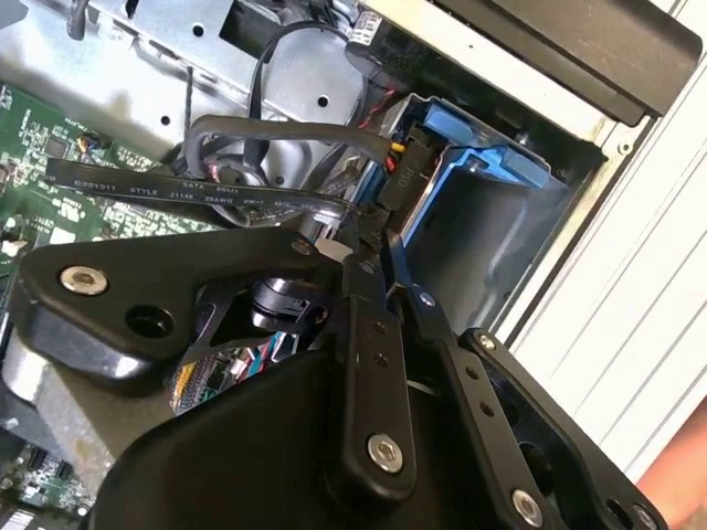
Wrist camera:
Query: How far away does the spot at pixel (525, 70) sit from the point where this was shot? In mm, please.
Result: 135 mm.
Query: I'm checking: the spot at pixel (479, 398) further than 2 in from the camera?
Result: Yes.
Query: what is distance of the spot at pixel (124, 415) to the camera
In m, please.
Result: 0.064 m.
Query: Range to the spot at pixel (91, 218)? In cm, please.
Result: 28.0 cm.
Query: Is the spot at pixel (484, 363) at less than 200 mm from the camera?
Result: Yes.
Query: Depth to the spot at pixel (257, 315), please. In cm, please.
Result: 10.5 cm.
